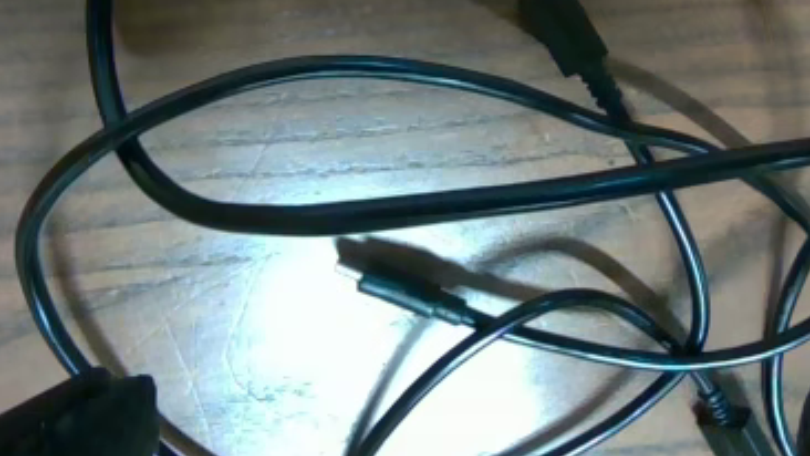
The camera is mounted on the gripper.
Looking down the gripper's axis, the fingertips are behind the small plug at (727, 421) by 0.072 m.
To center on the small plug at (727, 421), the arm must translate right.
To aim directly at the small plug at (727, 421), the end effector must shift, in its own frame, down.
